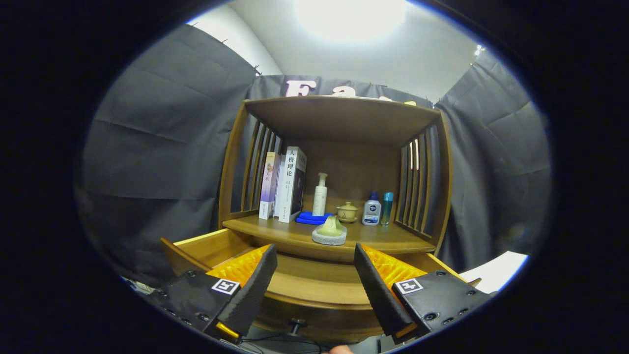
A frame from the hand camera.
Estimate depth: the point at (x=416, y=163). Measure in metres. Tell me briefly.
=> 0.466 metres, roughly.
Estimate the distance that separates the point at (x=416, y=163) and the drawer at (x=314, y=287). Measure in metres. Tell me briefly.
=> About 0.507 metres.
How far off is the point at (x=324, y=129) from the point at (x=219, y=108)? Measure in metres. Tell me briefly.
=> It's about 0.858 metres.
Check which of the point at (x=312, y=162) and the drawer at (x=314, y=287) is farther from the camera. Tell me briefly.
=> That's the point at (x=312, y=162).
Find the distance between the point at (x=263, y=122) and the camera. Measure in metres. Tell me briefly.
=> It's about 0.500 metres away.
